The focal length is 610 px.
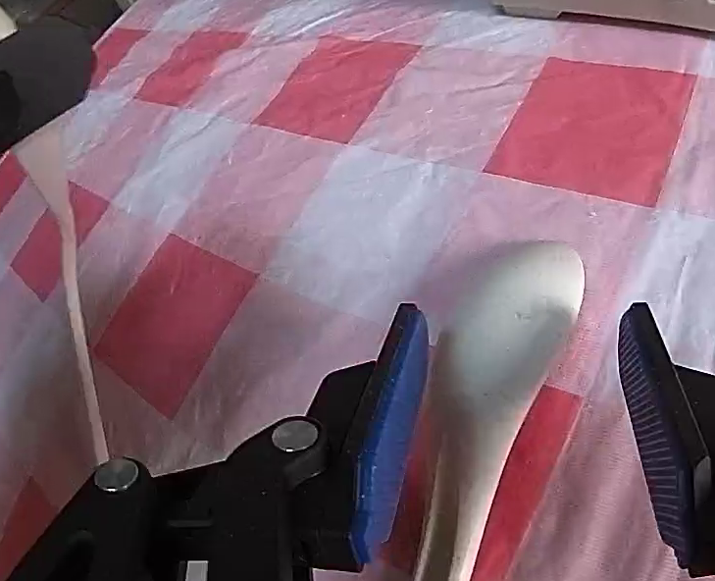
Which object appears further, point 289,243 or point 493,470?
point 289,243

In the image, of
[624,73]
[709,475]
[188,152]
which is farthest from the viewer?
[188,152]

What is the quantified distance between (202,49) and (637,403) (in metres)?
0.30

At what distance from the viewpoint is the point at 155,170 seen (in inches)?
10.52

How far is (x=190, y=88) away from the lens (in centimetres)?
29.3

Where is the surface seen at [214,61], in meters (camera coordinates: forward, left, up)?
(0.299, 0.080, 0.115)

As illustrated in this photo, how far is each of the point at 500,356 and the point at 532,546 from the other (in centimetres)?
4.7

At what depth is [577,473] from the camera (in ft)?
0.43

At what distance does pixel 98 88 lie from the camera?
35.2 centimetres

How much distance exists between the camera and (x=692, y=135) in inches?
6.22

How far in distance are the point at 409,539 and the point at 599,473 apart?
0.05m

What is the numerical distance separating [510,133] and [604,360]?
0.09 metres

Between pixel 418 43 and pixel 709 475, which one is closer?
pixel 709 475

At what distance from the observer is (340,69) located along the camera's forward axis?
248mm

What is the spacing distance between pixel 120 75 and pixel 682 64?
320 mm

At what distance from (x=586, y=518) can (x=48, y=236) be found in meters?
0.27

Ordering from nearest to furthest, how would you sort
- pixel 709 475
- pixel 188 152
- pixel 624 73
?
pixel 709 475, pixel 624 73, pixel 188 152

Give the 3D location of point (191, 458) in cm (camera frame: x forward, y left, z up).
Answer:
(18.0, 5.3, -5.3)

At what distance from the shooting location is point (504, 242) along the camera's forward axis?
169 mm

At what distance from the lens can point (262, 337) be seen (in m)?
0.19

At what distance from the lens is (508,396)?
0.466ft

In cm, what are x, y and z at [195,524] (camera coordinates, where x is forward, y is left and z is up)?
(8.2, 2.5, -3.4)

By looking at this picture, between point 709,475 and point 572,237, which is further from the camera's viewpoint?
point 572,237
